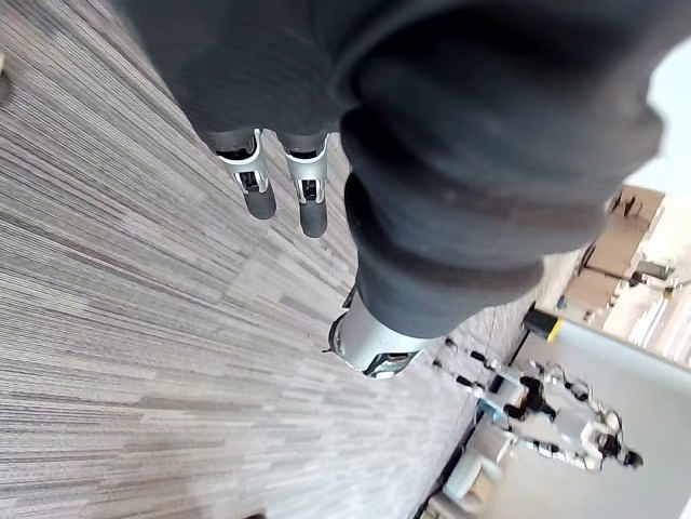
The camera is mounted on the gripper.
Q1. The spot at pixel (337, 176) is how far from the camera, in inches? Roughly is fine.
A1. 37 inches.

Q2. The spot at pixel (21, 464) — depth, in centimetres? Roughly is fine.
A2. 63 centimetres.

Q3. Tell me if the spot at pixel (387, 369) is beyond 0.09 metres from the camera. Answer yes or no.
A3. Yes.

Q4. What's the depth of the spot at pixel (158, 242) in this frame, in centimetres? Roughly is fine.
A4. 66 centimetres.

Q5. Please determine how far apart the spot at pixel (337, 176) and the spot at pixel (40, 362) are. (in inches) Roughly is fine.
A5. 30 inches.

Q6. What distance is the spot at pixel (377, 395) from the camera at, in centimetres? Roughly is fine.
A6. 188 centimetres.

